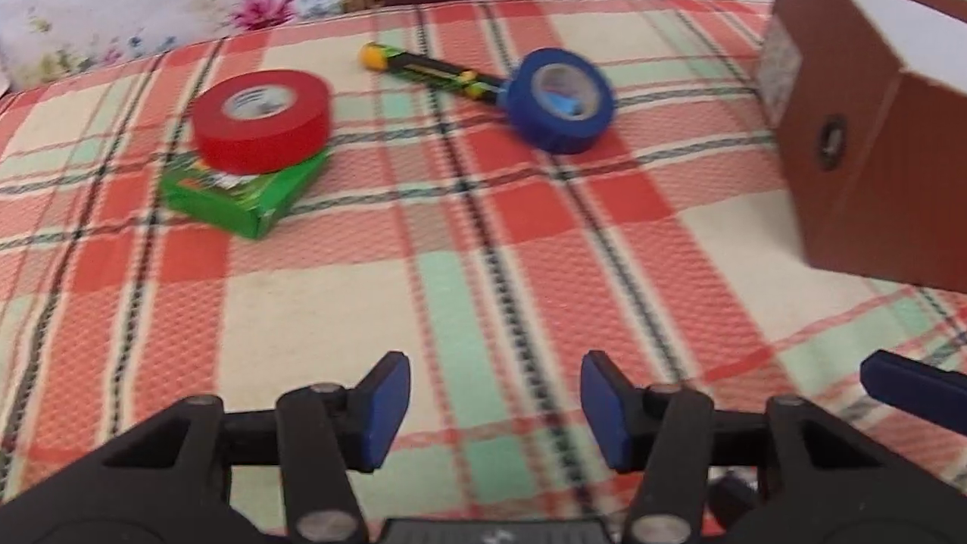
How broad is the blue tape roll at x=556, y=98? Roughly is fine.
I'd estimate 5 centimetres.

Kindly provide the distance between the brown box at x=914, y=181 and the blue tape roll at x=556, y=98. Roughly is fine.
18 centimetres or so.

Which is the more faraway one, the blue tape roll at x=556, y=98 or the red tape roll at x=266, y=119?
The blue tape roll is deeper.

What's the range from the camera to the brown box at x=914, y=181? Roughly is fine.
Somewhere near 18 centimetres.

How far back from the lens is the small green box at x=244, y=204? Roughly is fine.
Roughly 23 centimetres from the viewpoint.

